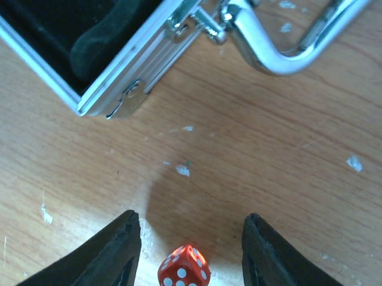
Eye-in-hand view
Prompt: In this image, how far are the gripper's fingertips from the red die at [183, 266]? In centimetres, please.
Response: Approx. 1.7 centimetres

